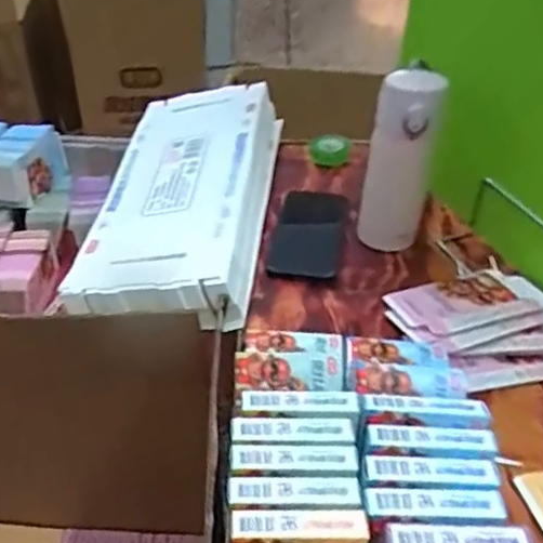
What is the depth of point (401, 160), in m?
0.67
